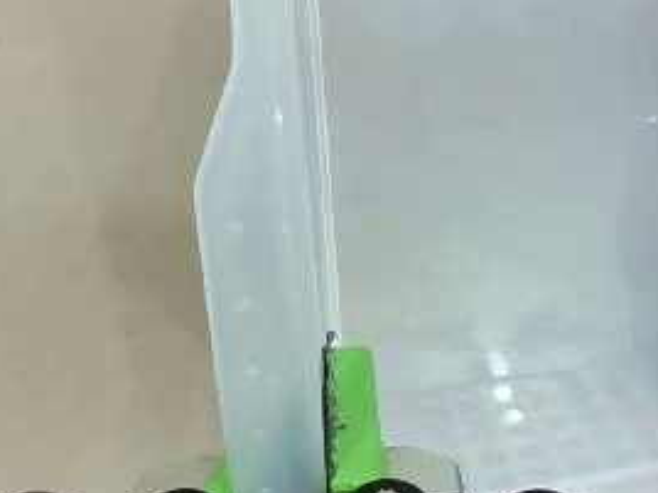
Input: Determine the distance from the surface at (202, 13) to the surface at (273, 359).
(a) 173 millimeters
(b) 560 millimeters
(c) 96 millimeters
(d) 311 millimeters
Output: (c) 96 millimeters
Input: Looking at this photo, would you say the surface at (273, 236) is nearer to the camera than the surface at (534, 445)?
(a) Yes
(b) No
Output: (a) Yes
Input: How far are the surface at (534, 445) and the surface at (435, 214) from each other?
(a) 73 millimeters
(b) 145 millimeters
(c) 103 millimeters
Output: (a) 73 millimeters
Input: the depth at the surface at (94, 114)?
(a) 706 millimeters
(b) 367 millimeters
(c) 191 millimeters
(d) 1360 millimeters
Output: (c) 191 millimeters
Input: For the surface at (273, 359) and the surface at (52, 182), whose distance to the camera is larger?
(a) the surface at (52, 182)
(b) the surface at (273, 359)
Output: (a) the surface at (52, 182)
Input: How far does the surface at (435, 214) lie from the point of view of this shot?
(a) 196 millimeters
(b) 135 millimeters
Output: (a) 196 millimeters
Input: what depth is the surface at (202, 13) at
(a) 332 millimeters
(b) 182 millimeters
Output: (b) 182 millimeters
